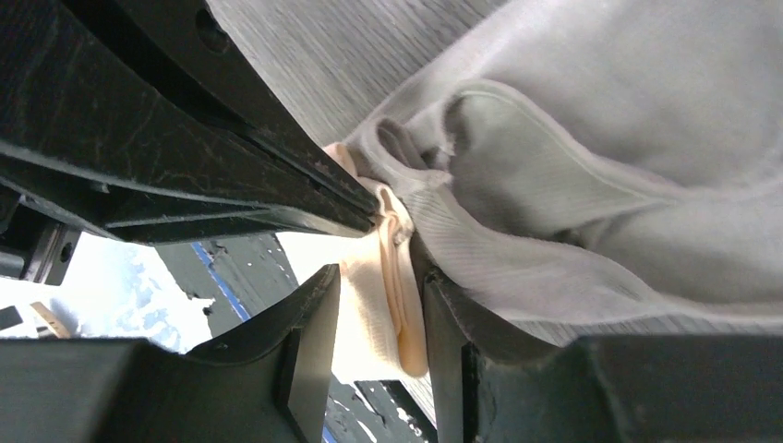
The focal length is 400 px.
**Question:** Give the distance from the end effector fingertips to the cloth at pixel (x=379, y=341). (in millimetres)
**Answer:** 24 millimetres

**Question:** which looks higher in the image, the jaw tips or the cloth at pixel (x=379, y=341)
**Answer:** the jaw tips

